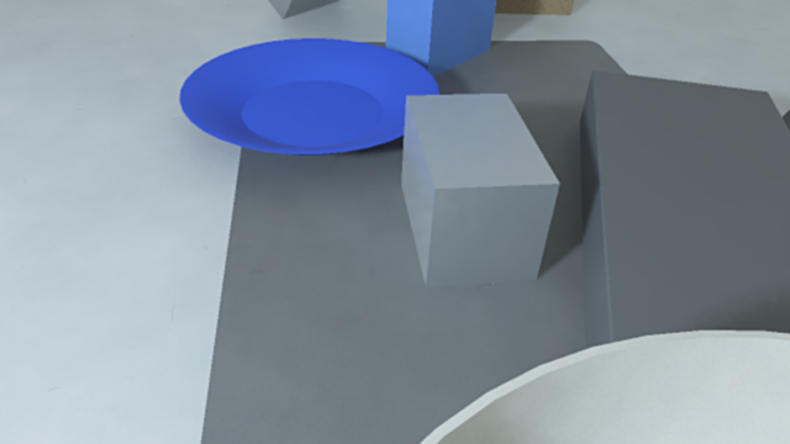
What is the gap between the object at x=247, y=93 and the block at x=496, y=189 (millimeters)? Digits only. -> 13
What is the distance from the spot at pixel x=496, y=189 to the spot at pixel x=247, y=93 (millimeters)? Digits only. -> 211
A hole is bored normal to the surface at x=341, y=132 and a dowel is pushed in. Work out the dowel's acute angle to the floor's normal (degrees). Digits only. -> 0
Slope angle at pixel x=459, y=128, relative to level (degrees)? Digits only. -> 0
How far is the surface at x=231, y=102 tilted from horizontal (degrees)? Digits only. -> 28
